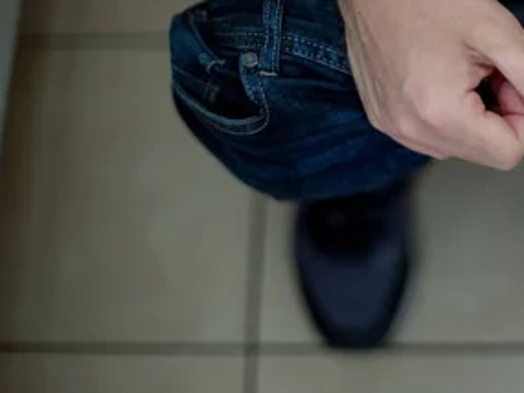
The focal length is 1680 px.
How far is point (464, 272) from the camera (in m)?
1.431
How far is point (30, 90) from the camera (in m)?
1.479
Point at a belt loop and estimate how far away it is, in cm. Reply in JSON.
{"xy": [273, 26], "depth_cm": 113.2}
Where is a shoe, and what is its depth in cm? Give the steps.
Pixel: (353, 265)
Edges: (346, 348), (361, 193)
Size in the image = √((361 − 346)² + (348 − 193)²) = 156 px
Real size ≈ 12.8 cm
Distance from the camera = focal length × real size / size in the image = 1680 × 12.8 / 156 = 137.8 cm
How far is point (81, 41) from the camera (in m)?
1.496
